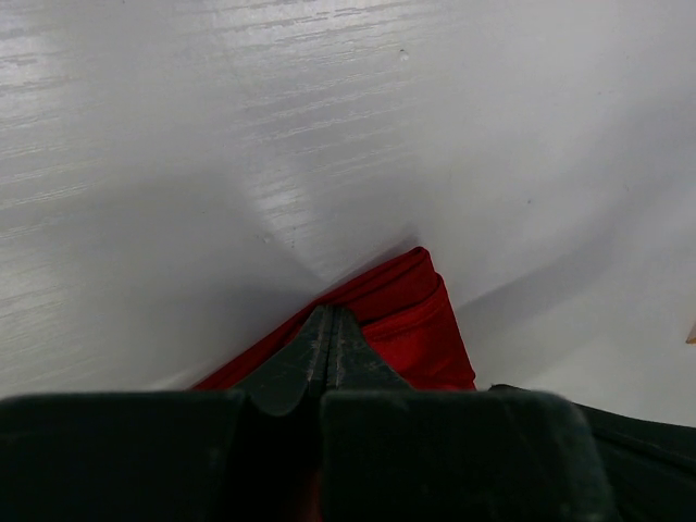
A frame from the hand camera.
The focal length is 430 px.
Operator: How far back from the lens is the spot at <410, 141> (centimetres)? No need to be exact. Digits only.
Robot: 14
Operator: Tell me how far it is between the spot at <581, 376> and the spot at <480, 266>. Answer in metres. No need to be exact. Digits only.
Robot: 0.15
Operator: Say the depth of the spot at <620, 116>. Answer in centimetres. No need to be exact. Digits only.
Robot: 18
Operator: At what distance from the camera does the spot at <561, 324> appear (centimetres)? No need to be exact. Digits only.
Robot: 23
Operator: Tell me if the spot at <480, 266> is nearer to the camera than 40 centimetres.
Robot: Yes
